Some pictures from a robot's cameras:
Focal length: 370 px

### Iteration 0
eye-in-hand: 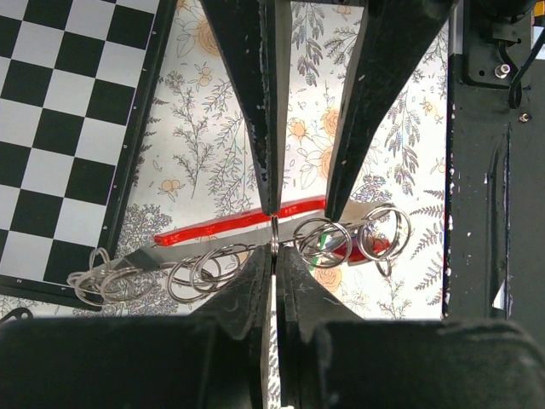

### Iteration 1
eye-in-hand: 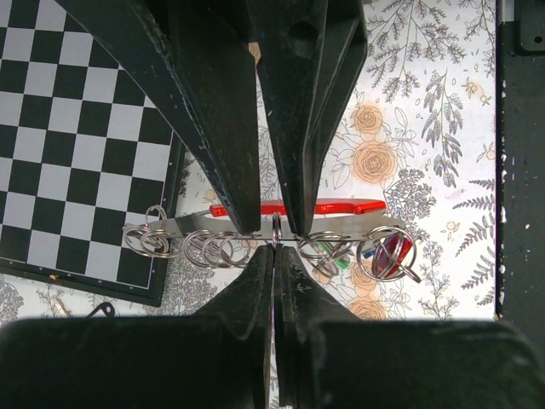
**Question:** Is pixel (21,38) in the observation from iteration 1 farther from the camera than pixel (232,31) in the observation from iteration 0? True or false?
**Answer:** true


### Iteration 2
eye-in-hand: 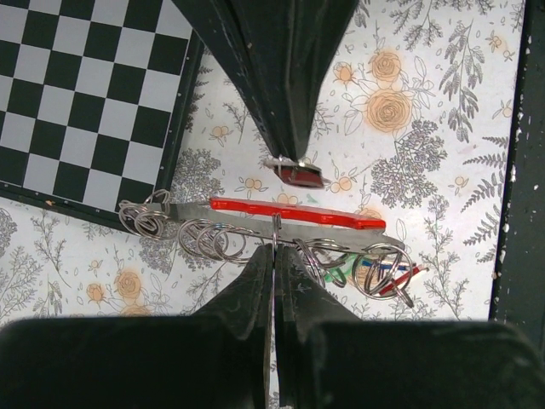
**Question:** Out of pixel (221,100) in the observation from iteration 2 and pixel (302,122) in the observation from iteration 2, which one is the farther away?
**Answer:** pixel (221,100) in the observation from iteration 2

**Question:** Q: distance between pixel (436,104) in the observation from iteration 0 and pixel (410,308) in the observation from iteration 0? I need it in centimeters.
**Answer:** 20.6cm

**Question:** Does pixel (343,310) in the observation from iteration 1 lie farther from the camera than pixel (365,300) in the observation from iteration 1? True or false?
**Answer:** false

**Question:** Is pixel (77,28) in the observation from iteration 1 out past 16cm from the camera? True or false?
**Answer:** true

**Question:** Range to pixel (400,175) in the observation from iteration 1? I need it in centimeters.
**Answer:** 33.9cm

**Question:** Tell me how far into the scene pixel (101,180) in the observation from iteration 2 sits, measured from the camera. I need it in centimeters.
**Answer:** 36.5cm

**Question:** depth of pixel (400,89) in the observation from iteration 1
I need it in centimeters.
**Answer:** 34.3cm

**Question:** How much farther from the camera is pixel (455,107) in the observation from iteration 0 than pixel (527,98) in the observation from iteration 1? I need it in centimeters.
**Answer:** 4.9cm

